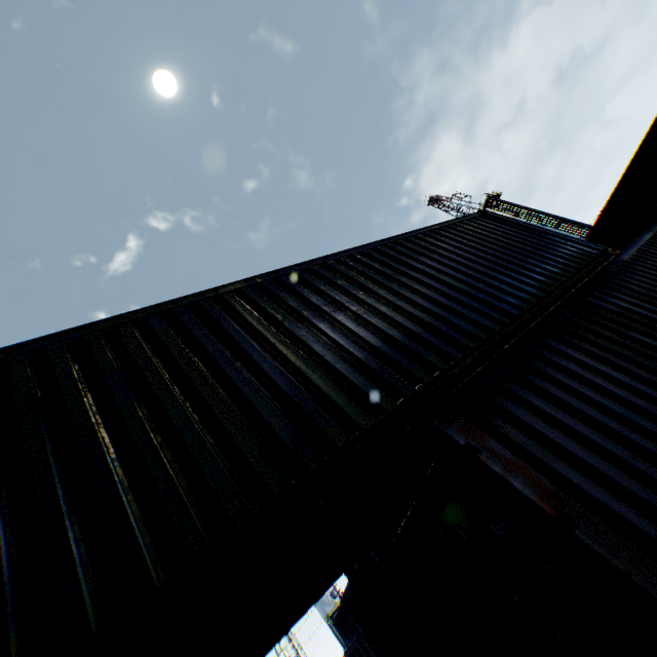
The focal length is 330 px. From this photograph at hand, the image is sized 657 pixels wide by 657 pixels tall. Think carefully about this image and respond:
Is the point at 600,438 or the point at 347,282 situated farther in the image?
the point at 347,282

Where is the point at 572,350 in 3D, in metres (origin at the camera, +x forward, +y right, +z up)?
(3.99, 2.96, -0.27)

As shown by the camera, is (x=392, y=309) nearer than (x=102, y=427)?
No

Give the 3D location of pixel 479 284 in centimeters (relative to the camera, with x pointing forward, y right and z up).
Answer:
(507, 234, 67)

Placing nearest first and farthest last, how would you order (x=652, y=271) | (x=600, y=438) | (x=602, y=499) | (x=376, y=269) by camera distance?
(x=602, y=499) → (x=600, y=438) → (x=376, y=269) → (x=652, y=271)

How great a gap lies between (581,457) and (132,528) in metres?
3.42

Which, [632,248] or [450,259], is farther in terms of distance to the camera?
[632,248]

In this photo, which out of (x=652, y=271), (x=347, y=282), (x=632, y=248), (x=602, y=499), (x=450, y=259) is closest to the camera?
(x=602, y=499)

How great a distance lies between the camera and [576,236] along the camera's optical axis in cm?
4375

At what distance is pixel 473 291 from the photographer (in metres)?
4.88

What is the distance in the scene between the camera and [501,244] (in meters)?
6.57

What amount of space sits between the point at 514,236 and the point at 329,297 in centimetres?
508

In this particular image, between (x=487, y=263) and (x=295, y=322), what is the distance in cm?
386

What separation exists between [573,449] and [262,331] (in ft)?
10.3

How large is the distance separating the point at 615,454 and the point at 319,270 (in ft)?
12.8

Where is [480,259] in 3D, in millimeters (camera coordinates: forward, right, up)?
(5938, 2755, 1252)

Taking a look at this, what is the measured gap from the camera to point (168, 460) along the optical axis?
7.87ft

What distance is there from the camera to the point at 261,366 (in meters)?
3.22

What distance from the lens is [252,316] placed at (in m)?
3.88

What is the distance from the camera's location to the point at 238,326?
3.73 m

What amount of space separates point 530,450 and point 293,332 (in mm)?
2507

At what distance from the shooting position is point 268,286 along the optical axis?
445 centimetres

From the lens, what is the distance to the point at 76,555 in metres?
1.88
